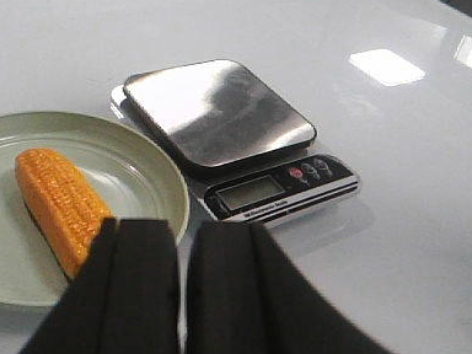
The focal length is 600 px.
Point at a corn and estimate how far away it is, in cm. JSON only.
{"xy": [68, 210], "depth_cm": 39.5}
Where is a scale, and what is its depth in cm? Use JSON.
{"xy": [242, 149], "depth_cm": 49.1}
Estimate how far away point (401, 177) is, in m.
0.558
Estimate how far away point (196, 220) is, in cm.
46.4
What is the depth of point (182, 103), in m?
0.532
